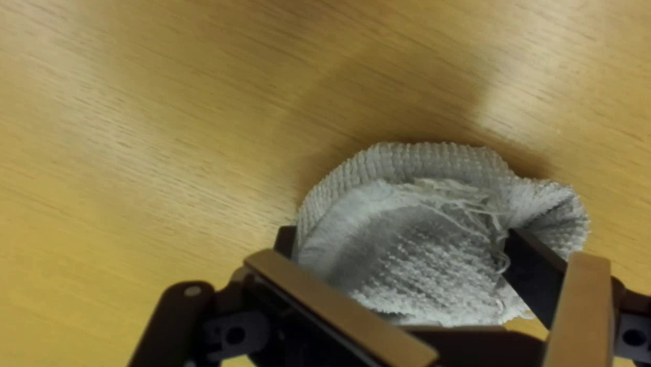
What depth does the camera see the towel at <421, 257> at (centimeters)? Leave out the unit.
16
Hey, which is nearer the camera, the spot at <180, 87> or the spot at <150, 342>?
spot at <150, 342>
Estimate the distance between the camera and the spot at <489, 257>. Answer in centimeters. Leave out the unit.
16
